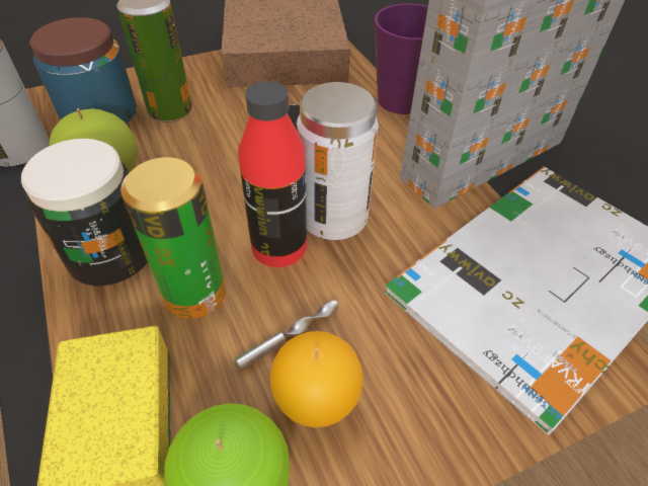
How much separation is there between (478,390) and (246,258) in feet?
0.746

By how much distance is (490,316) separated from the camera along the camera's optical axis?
1.380 feet

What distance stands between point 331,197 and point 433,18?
16.5cm

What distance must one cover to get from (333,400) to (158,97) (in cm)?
40.9

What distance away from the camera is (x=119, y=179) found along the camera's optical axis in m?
0.396

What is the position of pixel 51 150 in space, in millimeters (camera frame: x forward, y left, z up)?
(402, 214, 73)

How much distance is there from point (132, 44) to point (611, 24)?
0.473 m

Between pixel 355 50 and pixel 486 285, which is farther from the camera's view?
pixel 355 50

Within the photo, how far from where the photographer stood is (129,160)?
1.656 ft

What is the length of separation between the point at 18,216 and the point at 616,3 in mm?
596

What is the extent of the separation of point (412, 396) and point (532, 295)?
141 millimetres

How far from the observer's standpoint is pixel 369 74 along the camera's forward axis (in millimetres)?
682

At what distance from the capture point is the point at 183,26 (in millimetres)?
763

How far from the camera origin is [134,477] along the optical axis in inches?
12.08

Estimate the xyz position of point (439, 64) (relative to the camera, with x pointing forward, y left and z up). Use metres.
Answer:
(0.423, -0.096, 0.148)

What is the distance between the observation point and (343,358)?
0.342 metres

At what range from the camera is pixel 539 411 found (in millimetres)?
368

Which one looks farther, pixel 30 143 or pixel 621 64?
pixel 621 64

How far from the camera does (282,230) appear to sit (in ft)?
1.405

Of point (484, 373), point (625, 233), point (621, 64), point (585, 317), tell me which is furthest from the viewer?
point (621, 64)

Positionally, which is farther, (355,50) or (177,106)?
(355,50)

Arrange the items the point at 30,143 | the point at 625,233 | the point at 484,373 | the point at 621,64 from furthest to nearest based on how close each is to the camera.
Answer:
the point at 621,64 > the point at 30,143 > the point at 625,233 > the point at 484,373

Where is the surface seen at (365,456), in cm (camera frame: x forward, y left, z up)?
(35.5, -2.8, -14.8)
